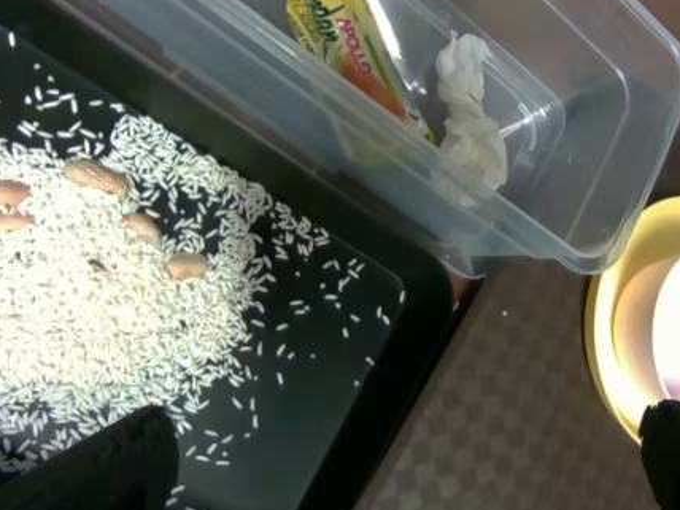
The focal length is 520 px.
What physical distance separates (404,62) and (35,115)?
7.63 inches

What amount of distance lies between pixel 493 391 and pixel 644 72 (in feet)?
0.655

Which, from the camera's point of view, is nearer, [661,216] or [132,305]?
[132,305]

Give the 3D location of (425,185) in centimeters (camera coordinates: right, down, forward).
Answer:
(3.9, -3.2, 23.3)

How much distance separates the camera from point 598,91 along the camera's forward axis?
28.0 cm

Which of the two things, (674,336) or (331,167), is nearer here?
(331,167)

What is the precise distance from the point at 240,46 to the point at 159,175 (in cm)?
9.4

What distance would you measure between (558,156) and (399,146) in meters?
0.153

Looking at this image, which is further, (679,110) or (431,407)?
(431,407)

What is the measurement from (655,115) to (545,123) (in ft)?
0.286

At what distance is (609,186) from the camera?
0.797 feet

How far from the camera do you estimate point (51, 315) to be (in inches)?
9.98

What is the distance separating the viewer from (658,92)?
242mm

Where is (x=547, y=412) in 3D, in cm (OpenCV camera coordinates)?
(13.4, 10.1, 31.8)

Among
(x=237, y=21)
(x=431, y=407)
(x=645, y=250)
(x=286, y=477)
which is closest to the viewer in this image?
(x=237, y=21)

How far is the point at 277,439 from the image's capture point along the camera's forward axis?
276mm

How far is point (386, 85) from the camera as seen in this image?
282 mm

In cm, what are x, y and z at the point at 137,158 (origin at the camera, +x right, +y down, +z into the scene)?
(-9.8, -4.8, 26.7)

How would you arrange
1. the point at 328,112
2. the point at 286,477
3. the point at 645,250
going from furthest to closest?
1. the point at 645,250
2. the point at 286,477
3. the point at 328,112

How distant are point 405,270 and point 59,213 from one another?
174 mm

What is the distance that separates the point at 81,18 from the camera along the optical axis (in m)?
0.255

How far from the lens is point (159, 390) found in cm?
26.3

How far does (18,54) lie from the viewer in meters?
0.257
